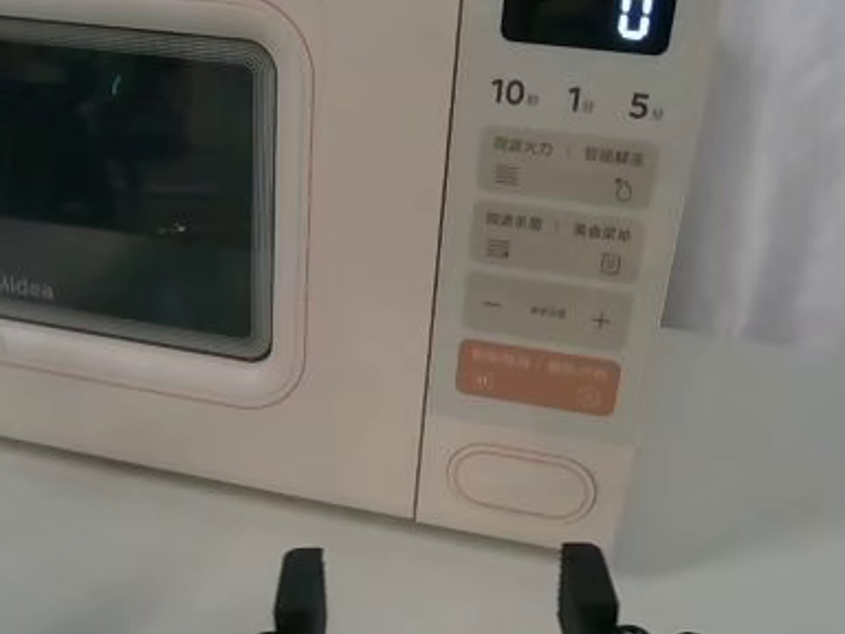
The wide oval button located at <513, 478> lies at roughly 13 inches from the camera.
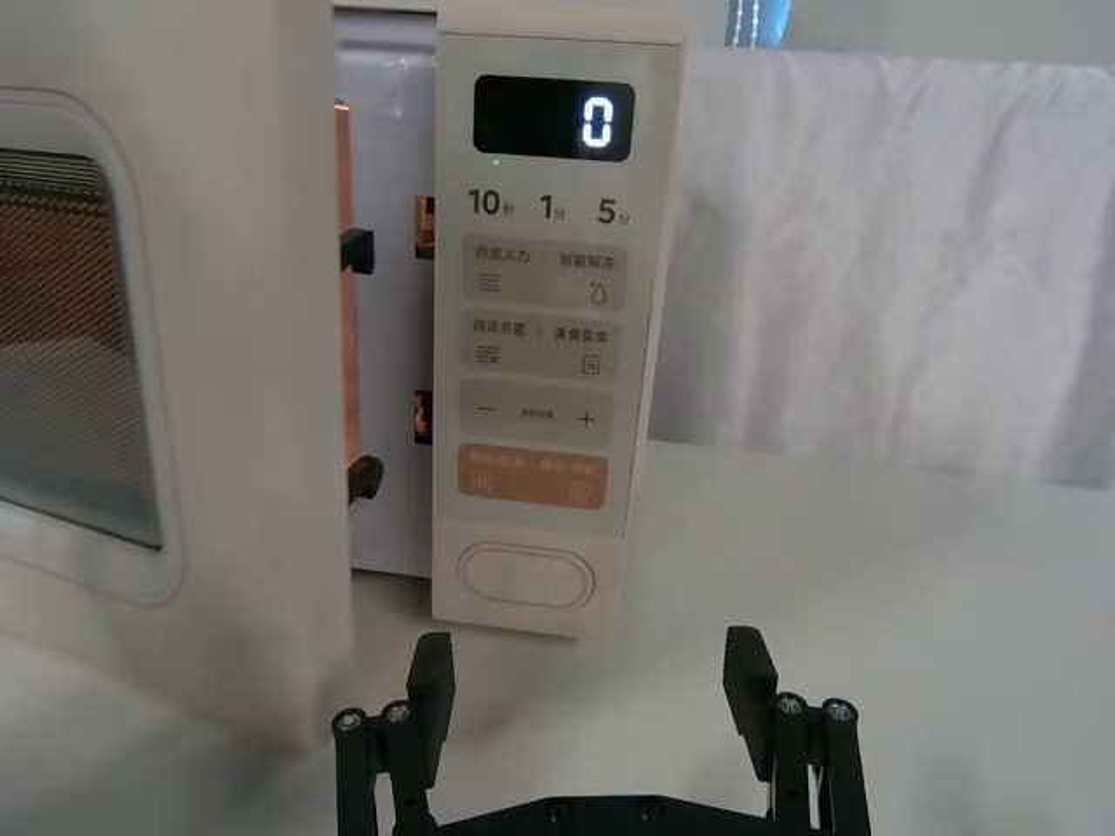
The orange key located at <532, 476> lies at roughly 11 inches from the camera.
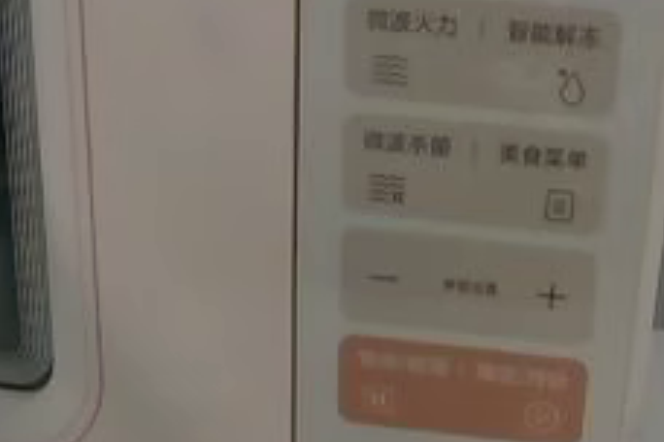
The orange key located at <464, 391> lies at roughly 11 inches from the camera.
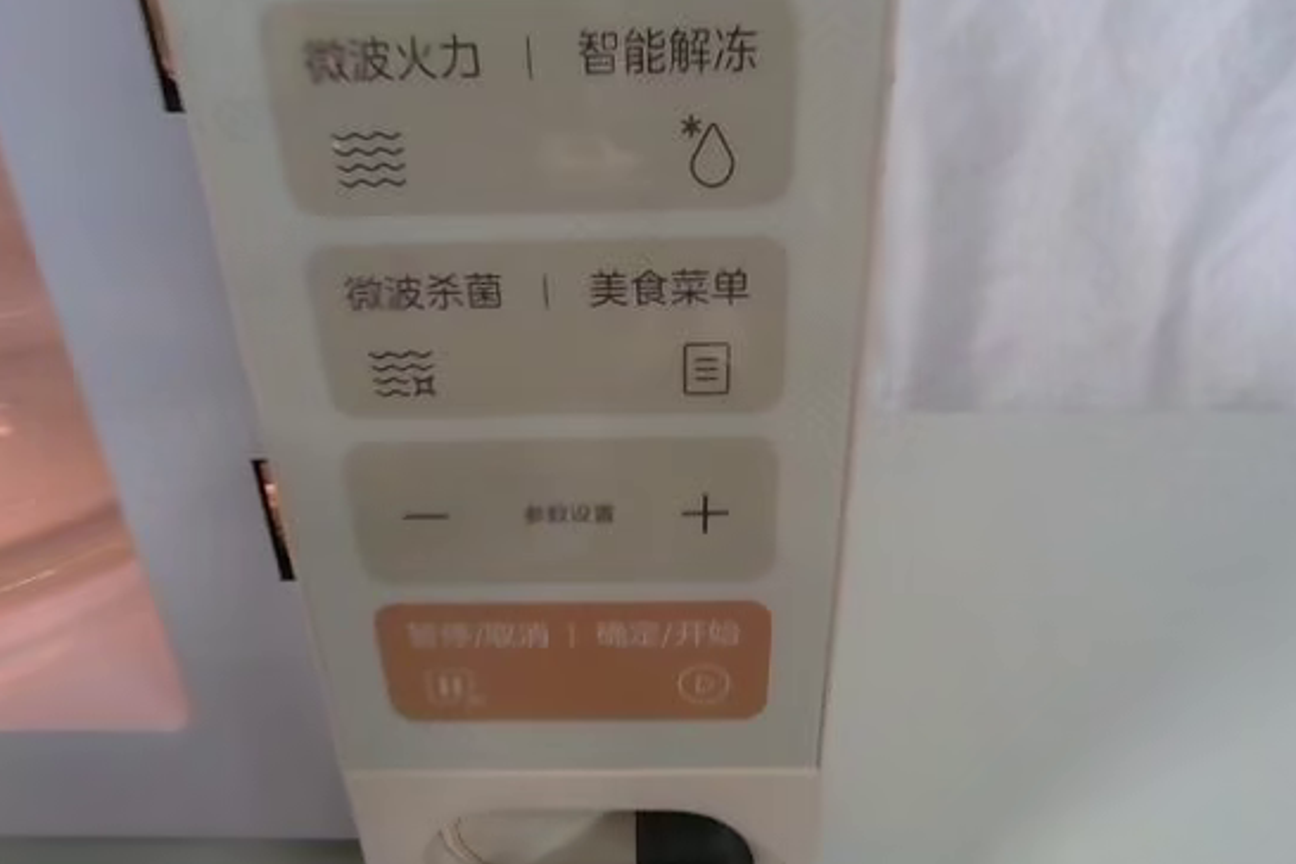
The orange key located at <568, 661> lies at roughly 6 inches from the camera.
